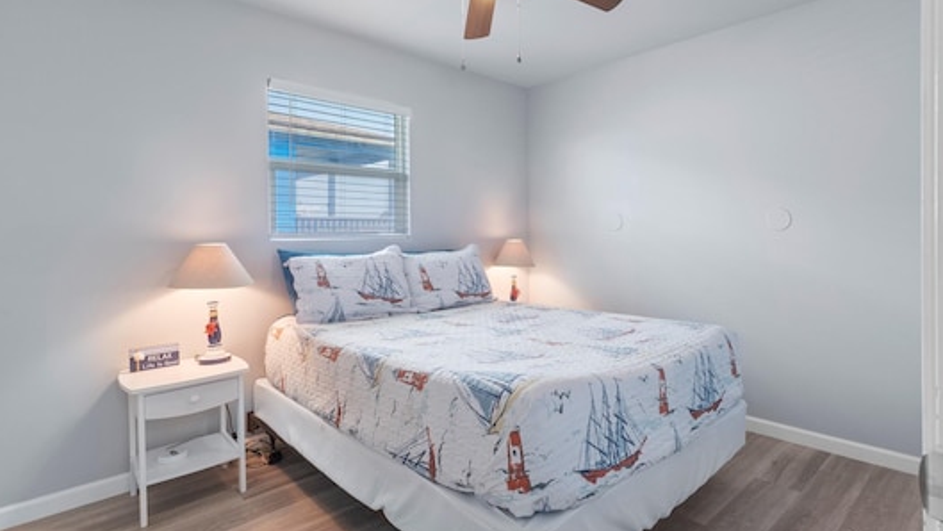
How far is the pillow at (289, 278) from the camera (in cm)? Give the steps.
Edge pixels: (292, 250), (292, 303)
Real size ~ 30.6 cm
Size in pixels = 303 - 250 = 53 px
Focal length ~ 500 px
Depth = focal length * real size / size in pixels = 500 * 30.6 / 53 = 288.7 cm
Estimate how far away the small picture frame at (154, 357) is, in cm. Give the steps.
Edge pixels: (128, 361), (180, 353)
Real size ~ 25.6 cm
Size in pixels = sqrt((180 - 128)**2 + (361 - 353)**2) = 53 px
Depth = focal length * real size / size in pixels = 500 * 25.6 / 53 = 241.5 cm
